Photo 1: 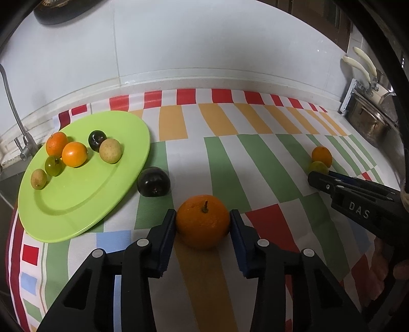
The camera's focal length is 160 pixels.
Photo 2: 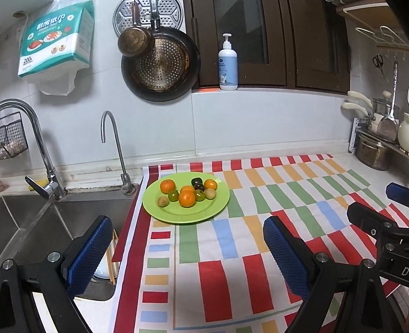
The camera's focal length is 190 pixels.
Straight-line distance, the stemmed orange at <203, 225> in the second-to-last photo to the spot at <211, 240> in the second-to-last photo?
1.3 cm
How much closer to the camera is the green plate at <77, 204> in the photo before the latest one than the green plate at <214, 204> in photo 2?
32.1 cm
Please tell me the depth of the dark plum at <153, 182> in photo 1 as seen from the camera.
12.8 cm
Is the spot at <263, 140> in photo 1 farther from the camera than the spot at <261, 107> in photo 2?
No
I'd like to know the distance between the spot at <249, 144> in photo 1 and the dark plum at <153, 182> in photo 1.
13.6 cm
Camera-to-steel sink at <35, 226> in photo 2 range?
38.2 cm
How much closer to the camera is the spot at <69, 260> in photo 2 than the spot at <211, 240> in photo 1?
3.2 cm
